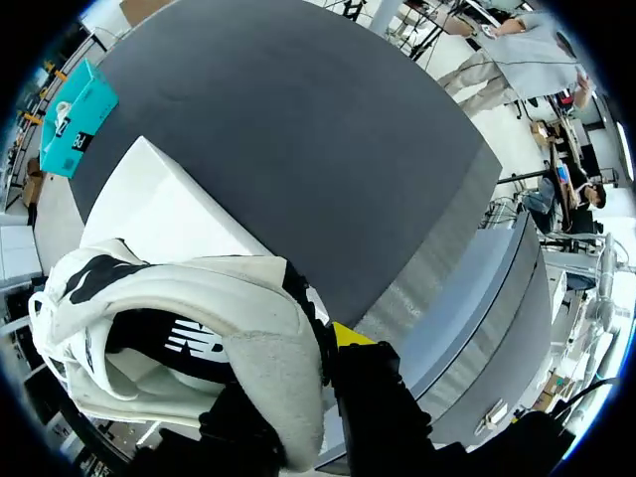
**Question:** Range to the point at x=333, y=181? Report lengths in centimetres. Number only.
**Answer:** 38.0

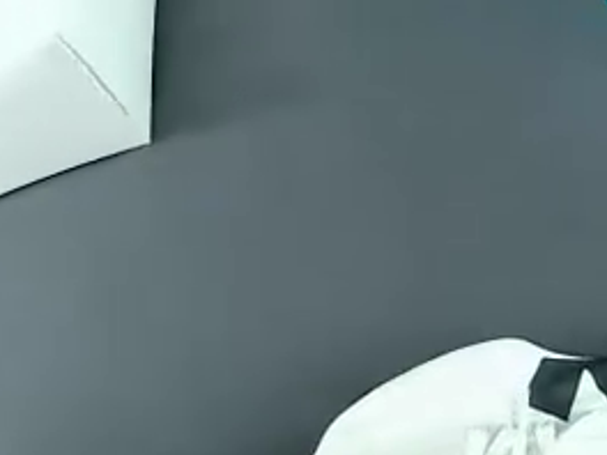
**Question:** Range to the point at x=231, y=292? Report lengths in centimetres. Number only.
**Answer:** 30.4

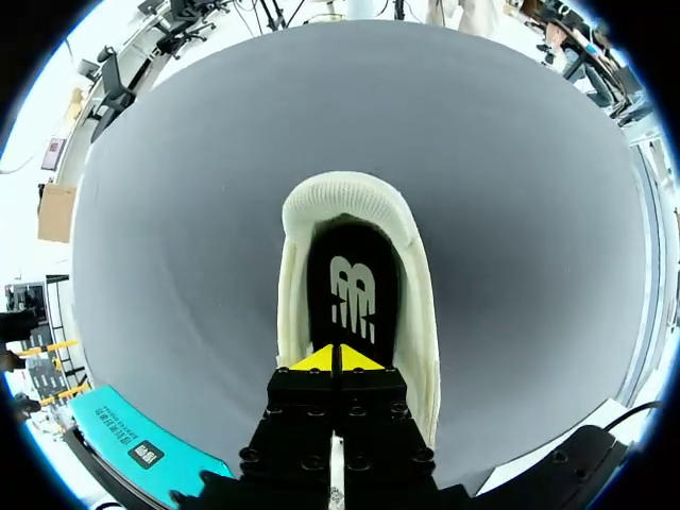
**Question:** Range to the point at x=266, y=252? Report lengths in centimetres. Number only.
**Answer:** 19.3

